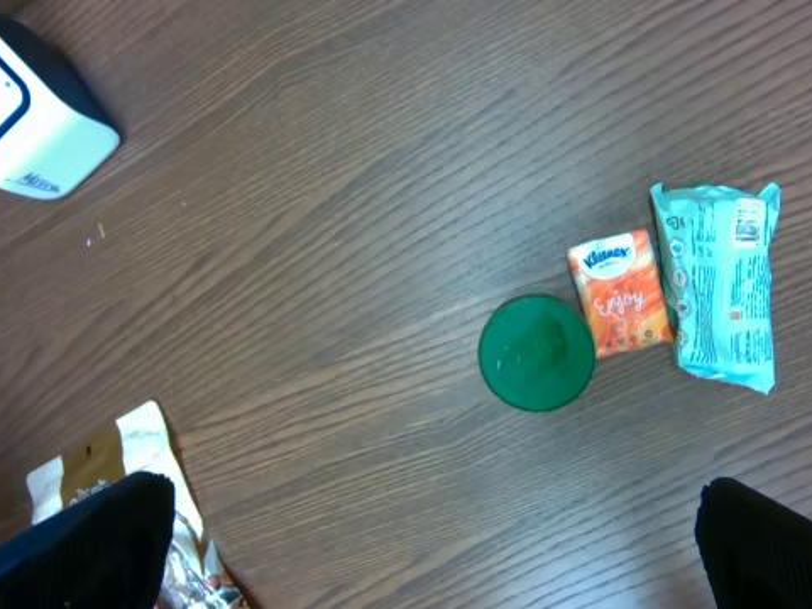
Question: Tell me the sideways distance I'd have to cover to line up with the green plastic packet located at <716, 219>. Answer in centimetres. Tell me briefly.
Answer: Looks like 17.2 centimetres right.

Question: Camera distance of the green plastic packet located at <716, 219> in centimetres? Tell me briefly.
Answer: Somewhere near 34.2 centimetres.

